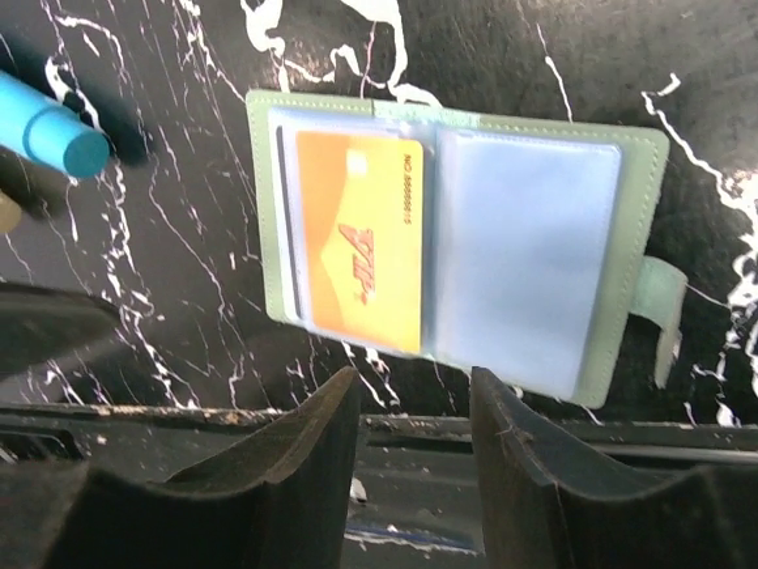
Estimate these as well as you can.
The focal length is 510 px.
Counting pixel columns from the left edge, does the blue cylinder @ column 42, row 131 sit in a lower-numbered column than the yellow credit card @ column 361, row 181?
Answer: yes
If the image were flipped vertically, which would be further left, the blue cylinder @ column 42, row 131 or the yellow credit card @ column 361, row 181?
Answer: the blue cylinder
